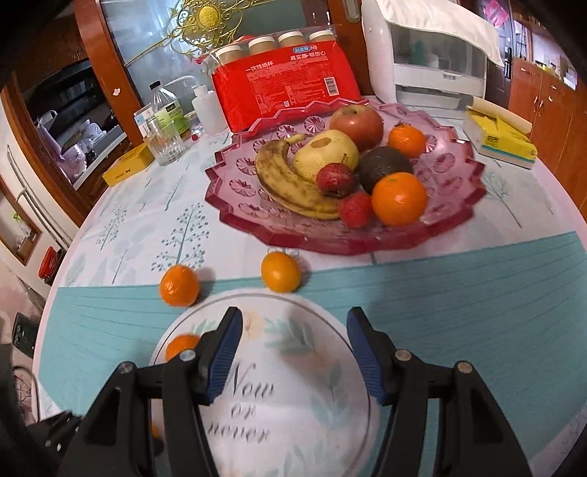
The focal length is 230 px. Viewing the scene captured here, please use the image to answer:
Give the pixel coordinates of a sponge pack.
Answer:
(499, 138)

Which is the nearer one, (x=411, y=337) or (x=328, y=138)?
(x=411, y=337)

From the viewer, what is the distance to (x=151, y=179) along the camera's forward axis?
0.404 meters

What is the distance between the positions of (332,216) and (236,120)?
31.0cm

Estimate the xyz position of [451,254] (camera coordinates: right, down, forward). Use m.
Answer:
(0.146, 0.002, 0.173)

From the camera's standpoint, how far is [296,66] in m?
0.320

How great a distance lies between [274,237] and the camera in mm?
131

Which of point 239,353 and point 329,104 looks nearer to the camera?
point 239,353

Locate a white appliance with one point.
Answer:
[429,55]

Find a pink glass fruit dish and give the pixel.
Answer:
[459,206]

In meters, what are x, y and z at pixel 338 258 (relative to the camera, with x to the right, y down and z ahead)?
(0.039, 0.005, 0.197)

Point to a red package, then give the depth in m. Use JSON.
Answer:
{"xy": [286, 84], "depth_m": 0.338}

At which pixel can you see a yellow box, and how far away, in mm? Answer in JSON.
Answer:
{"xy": [128, 163], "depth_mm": 446}

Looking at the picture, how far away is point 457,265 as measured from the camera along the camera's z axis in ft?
0.543

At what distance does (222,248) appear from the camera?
23.3 centimetres

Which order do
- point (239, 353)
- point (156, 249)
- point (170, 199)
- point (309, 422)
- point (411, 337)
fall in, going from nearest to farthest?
point (309, 422) → point (411, 337) → point (239, 353) → point (156, 249) → point (170, 199)

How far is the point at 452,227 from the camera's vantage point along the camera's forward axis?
4.39 inches

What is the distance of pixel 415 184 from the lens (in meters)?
0.143

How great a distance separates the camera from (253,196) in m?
0.214

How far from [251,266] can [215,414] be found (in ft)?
0.453

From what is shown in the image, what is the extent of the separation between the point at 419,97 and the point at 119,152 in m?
1.777

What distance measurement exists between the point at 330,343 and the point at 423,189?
13.5 cm
